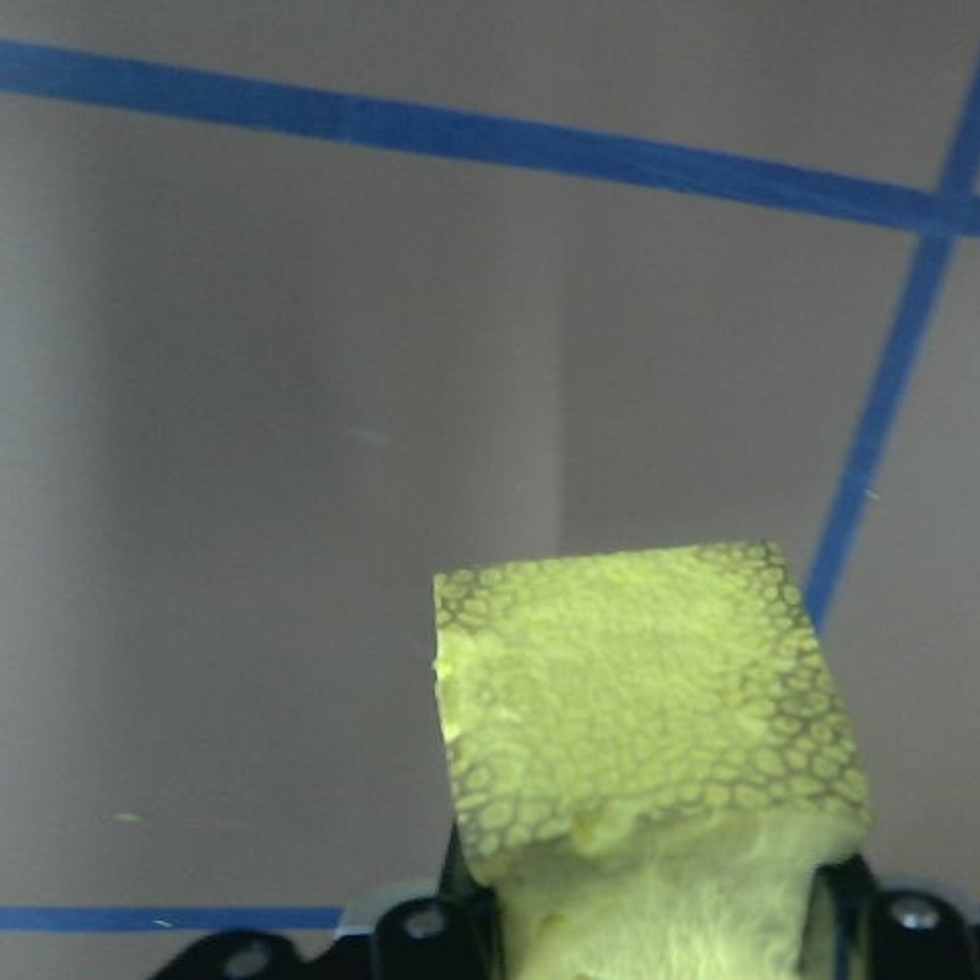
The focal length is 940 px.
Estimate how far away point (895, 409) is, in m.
0.250
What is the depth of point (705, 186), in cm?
22.0
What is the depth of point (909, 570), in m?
0.273
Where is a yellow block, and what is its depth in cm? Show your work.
Pixel: (656, 776)
Opposite edges: (454, 788), (856, 752)
Apparent size = sqrt((856 - 454)^2 + (788 - 752)^2) = 404 px
Real size: about 5.8 cm
Distance from the camera = focal length * real size / apparent size = 940 * 5.8 / 404 = 13.5 cm
